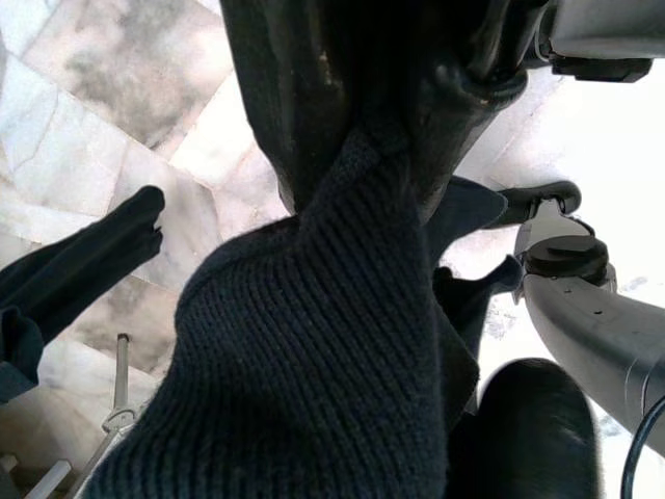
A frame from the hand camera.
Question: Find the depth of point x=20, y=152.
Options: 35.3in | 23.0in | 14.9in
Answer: 35.3in

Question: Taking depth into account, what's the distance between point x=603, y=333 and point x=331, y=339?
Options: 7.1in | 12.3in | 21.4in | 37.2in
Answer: 12.3in

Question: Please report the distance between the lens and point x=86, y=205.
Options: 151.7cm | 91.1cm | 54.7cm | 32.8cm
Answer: 91.1cm

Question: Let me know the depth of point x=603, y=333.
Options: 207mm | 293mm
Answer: 293mm

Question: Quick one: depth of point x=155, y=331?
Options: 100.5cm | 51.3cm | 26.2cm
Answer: 100.5cm

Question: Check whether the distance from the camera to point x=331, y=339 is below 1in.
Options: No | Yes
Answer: No

